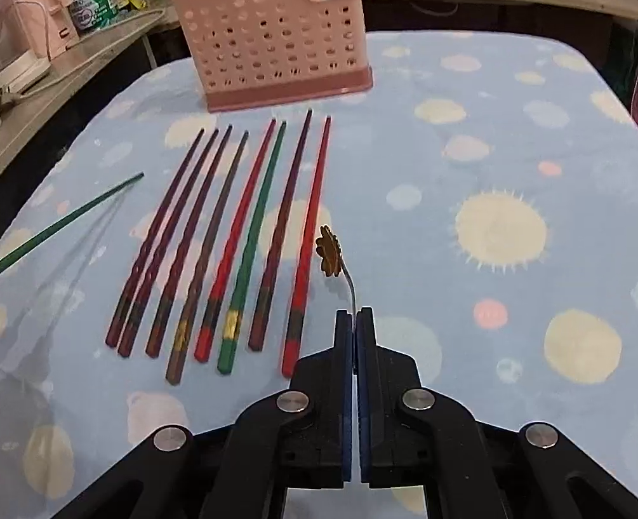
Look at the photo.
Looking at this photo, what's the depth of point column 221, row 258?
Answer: 0.265 m
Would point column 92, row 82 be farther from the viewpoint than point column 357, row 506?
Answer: Yes
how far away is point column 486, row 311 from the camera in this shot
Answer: 0.202 m
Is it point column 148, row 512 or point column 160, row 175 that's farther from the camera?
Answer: Point column 160, row 175
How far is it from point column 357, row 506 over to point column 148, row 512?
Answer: 0.137 m
